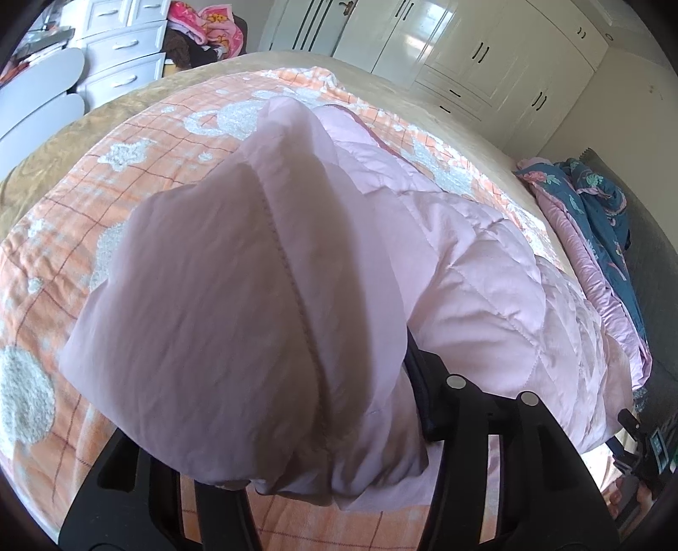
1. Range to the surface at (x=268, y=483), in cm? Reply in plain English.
From the lens, the surface at (x=268, y=483) is about 5.3 cm away.
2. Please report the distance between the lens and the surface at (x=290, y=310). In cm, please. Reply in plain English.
Relative to the camera, the surface at (x=290, y=310) sits at a depth of 7.2 cm.
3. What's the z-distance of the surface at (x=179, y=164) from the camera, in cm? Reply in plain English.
Looking through the camera, the surface at (x=179, y=164) is about 22.5 cm away.
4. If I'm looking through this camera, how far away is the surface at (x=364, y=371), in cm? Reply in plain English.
From the lens, the surface at (x=364, y=371) is about 7.3 cm away.
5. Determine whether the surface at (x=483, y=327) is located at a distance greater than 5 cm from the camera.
Yes.
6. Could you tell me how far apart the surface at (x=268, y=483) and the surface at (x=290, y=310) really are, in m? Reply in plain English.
The actual distance between the surface at (x=268, y=483) and the surface at (x=290, y=310) is close to 0.052 m.
